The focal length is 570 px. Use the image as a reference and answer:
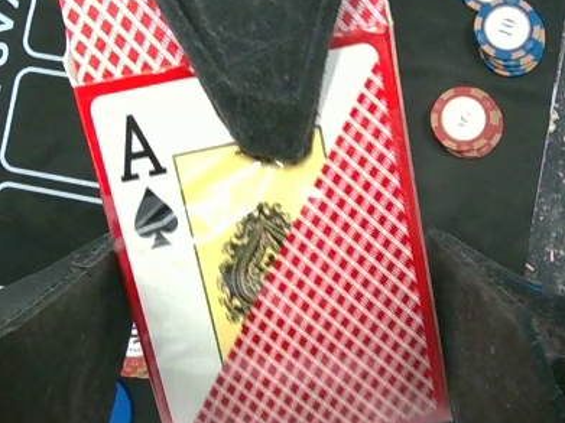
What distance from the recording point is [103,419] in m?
0.127

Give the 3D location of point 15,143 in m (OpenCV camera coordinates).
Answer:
(-0.179, -0.046, 0.377)

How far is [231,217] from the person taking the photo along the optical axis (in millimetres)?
117

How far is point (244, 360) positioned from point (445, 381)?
44 mm

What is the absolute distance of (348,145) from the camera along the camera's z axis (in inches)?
4.47

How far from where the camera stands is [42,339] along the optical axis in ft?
0.311

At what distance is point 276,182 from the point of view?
11.5 cm

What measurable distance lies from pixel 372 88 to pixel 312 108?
0.045ft

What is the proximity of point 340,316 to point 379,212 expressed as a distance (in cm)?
2.4

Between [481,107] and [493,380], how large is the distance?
26.9 centimetres

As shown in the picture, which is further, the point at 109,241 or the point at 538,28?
the point at 538,28

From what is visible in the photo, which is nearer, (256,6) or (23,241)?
(256,6)

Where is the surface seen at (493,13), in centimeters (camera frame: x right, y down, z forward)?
(13.1, -12.3, 34.1)

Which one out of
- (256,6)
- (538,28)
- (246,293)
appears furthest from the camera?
(538,28)

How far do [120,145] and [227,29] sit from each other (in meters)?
0.032

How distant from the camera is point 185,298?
12.1cm

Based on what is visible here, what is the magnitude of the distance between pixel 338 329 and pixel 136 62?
0.069 metres

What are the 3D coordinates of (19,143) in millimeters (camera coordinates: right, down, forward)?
(-176, -46, 377)

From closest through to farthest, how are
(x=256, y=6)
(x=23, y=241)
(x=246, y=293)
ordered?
(x=256, y=6), (x=246, y=293), (x=23, y=241)

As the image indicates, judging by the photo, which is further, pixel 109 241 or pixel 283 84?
pixel 109 241

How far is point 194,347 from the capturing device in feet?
0.403

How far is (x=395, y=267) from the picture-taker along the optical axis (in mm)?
120

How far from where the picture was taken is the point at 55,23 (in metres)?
0.374
